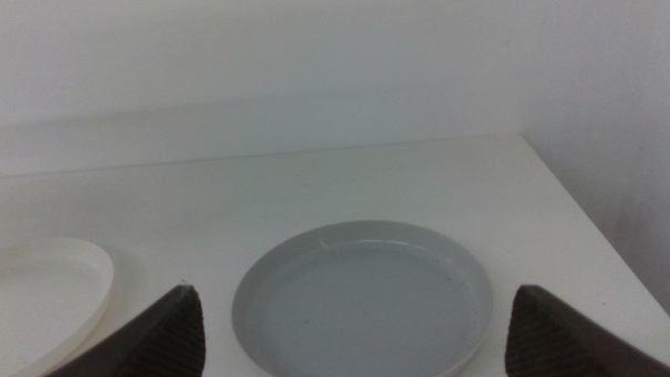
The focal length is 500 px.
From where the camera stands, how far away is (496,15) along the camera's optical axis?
571mm

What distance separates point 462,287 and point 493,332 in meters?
0.047

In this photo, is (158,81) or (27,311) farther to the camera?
(158,81)

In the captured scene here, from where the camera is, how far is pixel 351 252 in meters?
0.431

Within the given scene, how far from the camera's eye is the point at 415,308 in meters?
0.368

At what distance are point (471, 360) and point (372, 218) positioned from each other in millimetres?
188

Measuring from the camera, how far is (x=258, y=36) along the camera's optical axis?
1.903 ft

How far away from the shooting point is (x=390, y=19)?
0.572 metres

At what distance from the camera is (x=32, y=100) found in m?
0.619

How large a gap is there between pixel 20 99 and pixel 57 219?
18.8cm

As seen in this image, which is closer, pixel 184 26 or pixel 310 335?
pixel 310 335

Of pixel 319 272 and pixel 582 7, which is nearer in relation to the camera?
pixel 319 272

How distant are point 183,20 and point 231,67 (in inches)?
2.84

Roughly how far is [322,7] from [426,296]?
0.348 meters

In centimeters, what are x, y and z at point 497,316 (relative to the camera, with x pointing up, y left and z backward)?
(-9.0, -11.4, -35.7)

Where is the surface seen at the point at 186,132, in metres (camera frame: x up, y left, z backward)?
(0.071, 0.188, -0.638)

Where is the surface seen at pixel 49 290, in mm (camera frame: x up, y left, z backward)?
(-86, 239, -423)

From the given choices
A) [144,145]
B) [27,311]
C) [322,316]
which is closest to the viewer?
[322,316]

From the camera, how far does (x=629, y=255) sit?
65.7 cm

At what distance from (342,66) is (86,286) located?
1.177ft

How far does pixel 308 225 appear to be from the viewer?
1.588 ft

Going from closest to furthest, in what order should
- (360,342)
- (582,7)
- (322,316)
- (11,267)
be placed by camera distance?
1. (360,342)
2. (322,316)
3. (11,267)
4. (582,7)

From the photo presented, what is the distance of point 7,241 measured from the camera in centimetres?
50.4
